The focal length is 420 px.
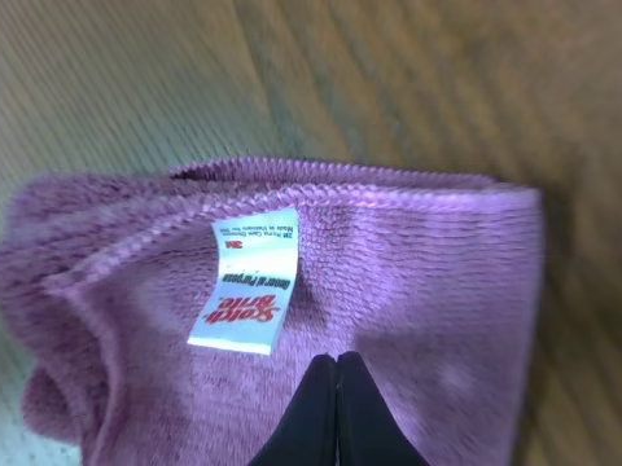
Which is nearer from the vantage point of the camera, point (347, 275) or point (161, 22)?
point (347, 275)

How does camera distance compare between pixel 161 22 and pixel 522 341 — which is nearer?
pixel 522 341

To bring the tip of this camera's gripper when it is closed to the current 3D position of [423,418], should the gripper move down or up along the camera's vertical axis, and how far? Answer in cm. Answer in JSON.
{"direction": "down", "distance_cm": 2.6}

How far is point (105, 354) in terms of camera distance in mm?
135

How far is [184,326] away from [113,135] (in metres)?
0.08

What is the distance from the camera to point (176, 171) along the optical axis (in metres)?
0.15

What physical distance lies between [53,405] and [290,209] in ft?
0.33

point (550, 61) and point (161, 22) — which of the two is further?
point (161, 22)

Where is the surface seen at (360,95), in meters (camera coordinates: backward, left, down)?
(-0.145, -0.017, -0.048)

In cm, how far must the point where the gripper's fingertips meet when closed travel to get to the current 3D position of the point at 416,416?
5.5

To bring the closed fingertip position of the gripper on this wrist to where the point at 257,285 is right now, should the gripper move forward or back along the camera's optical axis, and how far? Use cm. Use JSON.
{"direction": "forward", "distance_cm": 2.6}

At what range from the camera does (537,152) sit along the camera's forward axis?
13.5 centimetres

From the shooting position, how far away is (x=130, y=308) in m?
0.13

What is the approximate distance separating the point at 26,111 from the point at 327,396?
17.1 centimetres

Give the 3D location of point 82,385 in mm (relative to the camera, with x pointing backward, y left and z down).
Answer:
(-136, 72, 48)

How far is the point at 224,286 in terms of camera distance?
12.2cm

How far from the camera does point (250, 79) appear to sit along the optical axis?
0.15 m

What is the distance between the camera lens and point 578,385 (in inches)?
5.35

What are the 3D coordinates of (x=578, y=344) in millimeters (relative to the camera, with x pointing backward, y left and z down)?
(-135, -89, 37)

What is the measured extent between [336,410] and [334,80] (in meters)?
0.11

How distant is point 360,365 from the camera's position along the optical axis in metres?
0.09

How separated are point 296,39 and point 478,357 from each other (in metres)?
0.12

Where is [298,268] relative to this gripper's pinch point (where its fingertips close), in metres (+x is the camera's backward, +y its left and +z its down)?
(-0.033, 0.008, -0.024)

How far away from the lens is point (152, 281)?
13.0cm

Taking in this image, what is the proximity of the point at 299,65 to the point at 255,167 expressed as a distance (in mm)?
40
